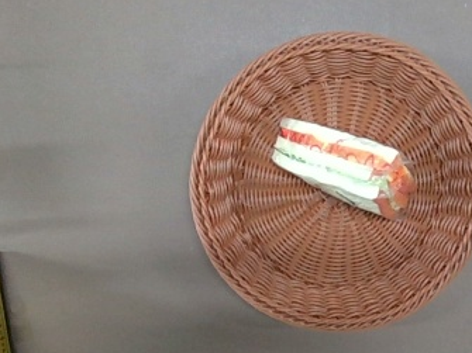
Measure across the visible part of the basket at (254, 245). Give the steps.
Physical size ≈ 29.0 cm
Edges: (339, 33), (339, 329)
Size in pixels = 329 - 33 = 296 px
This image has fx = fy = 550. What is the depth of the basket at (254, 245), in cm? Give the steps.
Distance from the camera = focal length * physical size / size in pixels = 550 * 29.0 / 296 = 53.9 cm
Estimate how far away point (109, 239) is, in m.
0.606
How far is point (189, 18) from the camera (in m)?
0.555
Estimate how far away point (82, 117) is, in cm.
57.7
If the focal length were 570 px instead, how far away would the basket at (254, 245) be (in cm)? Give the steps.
Distance from the camera = focal length * physical size / size in pixels = 570 * 29.0 / 296 = 55.8 cm
